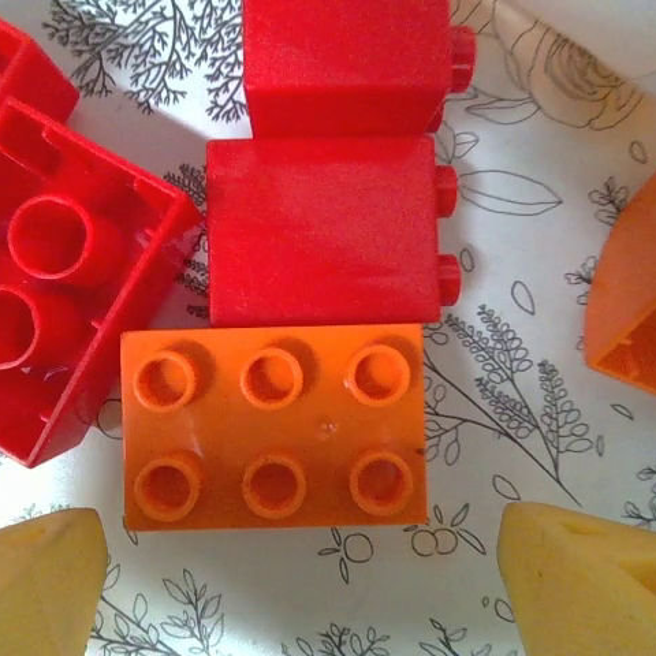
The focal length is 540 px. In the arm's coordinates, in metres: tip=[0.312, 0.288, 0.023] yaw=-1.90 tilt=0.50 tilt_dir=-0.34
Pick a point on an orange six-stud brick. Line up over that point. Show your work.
Orange six-stud brick: pixel (271, 424)
Spot straight below the gripper: (302, 516)
Gap right in the picture ≈ -0.005 m
Gap up in the picture ≈ 0.021 m
Picture right, in the arm's axes = (cos(yaw), sin(yaw)) = (cos(-1.90), sin(-1.90)) = (-0.323, -0.946)
Picture up, in the arm's axes = (-sin(yaw), cos(yaw)) = (0.946, -0.323)
Move = gap right × picture right + gap up × picture up = -0.005 × (-0.323, -0.946) + 0.021 × (0.946, -0.323) = (0.021, -0.002) m
Goal = tip + move = (0.312, 0.288) + (0.021, -0.002) = (0.333, 0.286) m
Length of the move = √(0.021² + (-0.002)²) = 0.021 m
Lined up already (within 0.02 m)? 0.021 ≥ 0.02, so no
